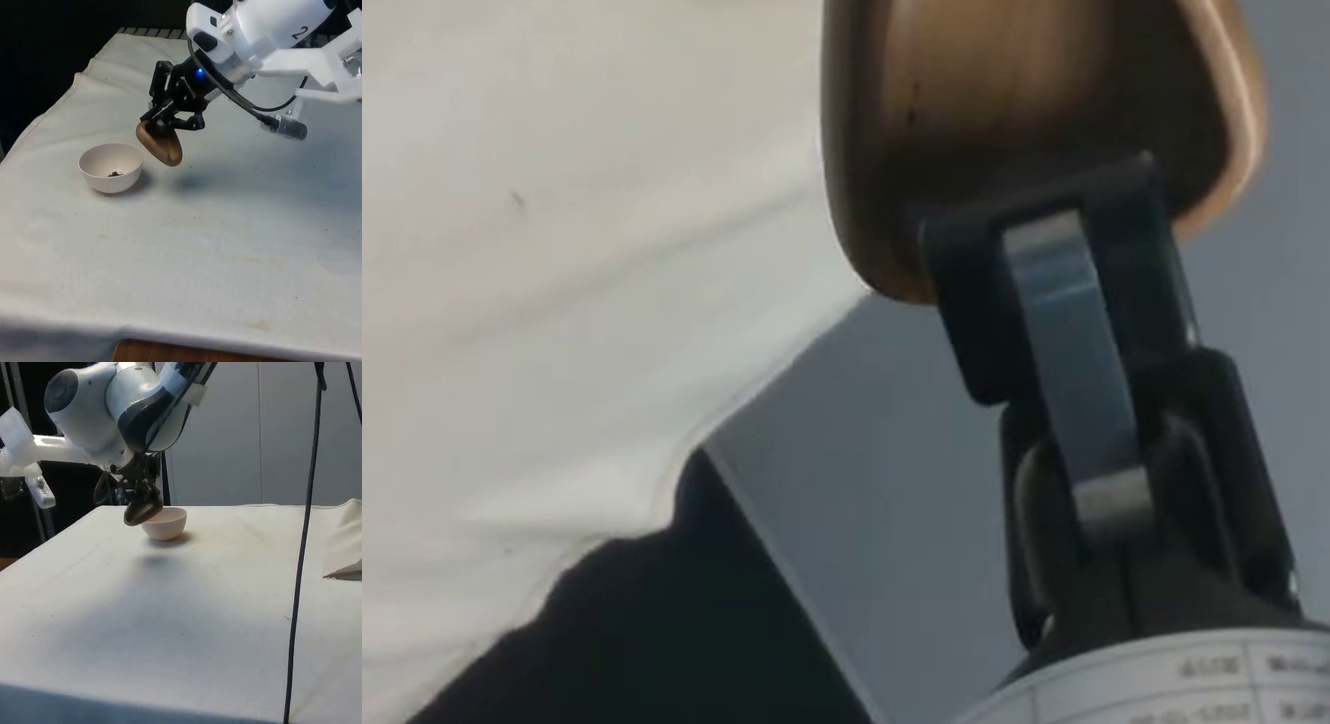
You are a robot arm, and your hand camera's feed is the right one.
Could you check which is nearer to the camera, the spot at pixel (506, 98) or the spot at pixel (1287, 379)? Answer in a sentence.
Of the spot at pixel (506, 98) and the spot at pixel (1287, 379), the shallower in depth is the spot at pixel (506, 98).

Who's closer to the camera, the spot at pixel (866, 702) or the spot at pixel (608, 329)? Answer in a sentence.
Looking at the spot at pixel (866, 702) and the spot at pixel (608, 329), the camera sits closer to the spot at pixel (608, 329).

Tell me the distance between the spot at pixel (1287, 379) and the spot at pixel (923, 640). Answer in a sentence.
In the real scene, the spot at pixel (1287, 379) and the spot at pixel (923, 640) are separated by 44.1 centimetres, point to point.

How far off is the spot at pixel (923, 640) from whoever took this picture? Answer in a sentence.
Looking through the camera, the spot at pixel (923, 640) is about 138.3 centimetres away.

